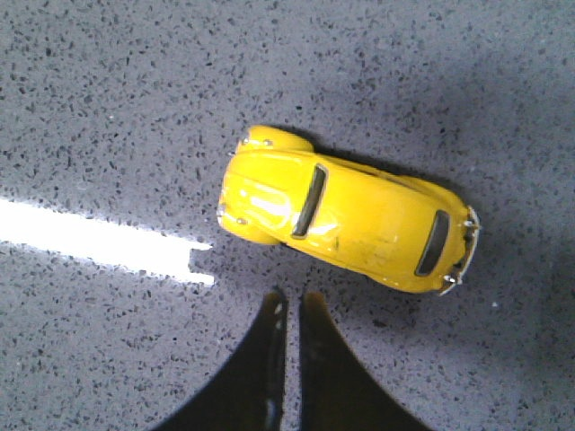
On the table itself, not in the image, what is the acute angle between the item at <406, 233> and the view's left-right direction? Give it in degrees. 19 deg.
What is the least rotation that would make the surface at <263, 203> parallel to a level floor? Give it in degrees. 18 deg.
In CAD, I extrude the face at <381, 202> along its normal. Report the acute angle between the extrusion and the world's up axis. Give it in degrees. 12 deg.
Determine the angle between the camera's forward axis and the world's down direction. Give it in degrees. 3 deg.
